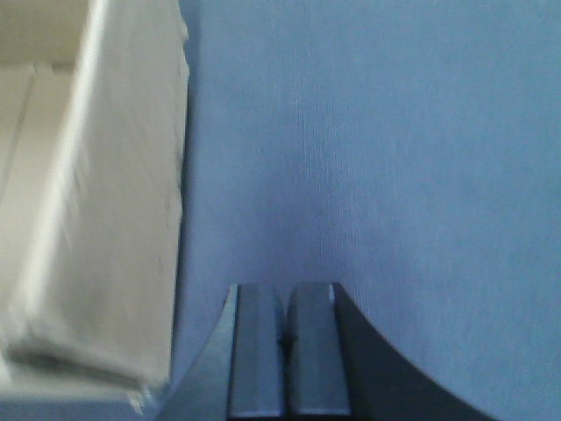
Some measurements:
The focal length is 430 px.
farther target (point (167, 157), point (290, 193))	point (290, 193)
camera range to point (200, 244) (meters)	0.371
lens-to-point (310, 24) distance (meters)	0.481
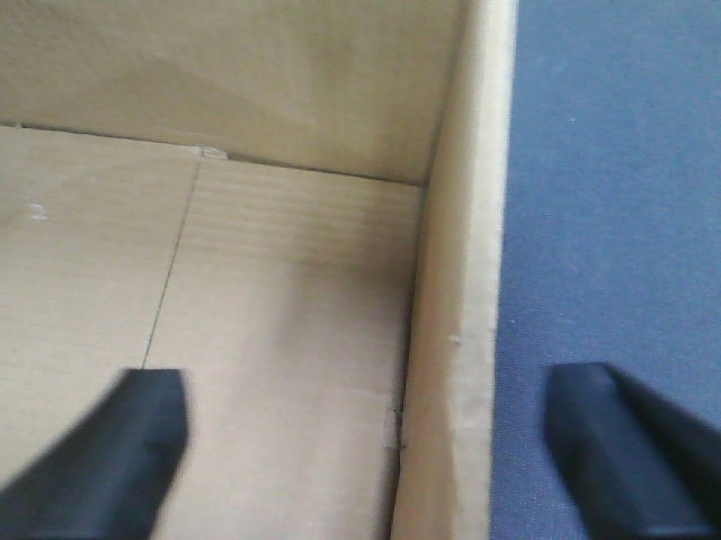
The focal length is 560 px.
farther target (point (168, 502), point (135, 480))	point (168, 502)
camera range to point (213, 465) (meters)	0.290
lens-to-point (607, 36) distance (meters)	0.396
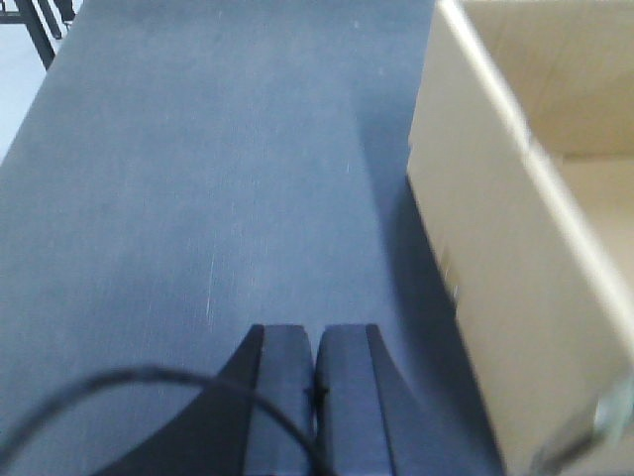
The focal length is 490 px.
farther target (point (464, 146), point (381, 59))	point (381, 59)
camera range to point (299, 101) (meters)	0.614
lens-to-point (500, 160) distance (meters)	0.293
